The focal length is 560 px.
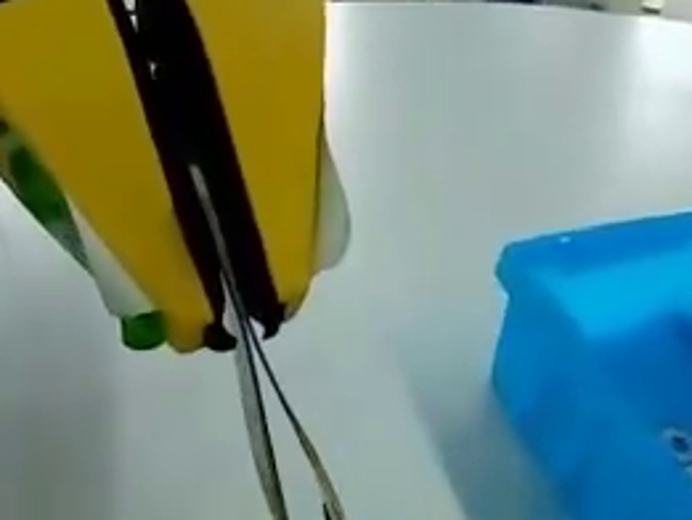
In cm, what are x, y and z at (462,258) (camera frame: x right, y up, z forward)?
(5.3, 0.1, 25.1)

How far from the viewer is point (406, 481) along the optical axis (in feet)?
0.52

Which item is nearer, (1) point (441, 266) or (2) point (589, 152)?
(1) point (441, 266)

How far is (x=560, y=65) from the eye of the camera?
0.52 m

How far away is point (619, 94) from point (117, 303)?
1.685 feet

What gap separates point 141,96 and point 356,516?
13.0 cm

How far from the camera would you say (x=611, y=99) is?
17.45 inches

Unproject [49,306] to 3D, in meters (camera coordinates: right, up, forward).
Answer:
(-0.128, -0.019, 0.218)

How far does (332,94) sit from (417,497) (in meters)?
0.33

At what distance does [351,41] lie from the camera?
0.55 m

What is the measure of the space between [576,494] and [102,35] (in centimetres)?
16.0

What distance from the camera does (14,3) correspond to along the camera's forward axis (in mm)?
61

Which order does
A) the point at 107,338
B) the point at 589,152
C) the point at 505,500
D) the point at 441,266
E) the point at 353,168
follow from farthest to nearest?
the point at 589,152 > the point at 353,168 > the point at 441,266 > the point at 107,338 > the point at 505,500

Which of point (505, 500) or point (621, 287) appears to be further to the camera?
point (621, 287)

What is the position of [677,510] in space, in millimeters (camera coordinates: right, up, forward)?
(76, -56, 103)

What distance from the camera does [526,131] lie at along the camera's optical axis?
37.0cm

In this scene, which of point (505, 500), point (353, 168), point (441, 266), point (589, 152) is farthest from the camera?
point (589, 152)

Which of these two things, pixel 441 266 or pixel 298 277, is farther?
pixel 441 266

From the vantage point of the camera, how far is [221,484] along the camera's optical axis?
6.15 inches

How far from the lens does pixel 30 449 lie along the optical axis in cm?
16.0

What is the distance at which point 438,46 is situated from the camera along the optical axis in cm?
54.3

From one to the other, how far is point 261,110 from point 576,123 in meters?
0.38
